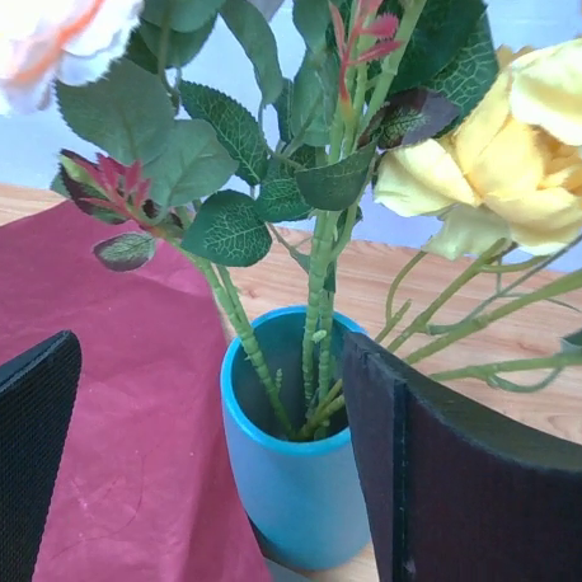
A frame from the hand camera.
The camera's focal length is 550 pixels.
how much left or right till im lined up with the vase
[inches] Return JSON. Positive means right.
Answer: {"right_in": 1.4}
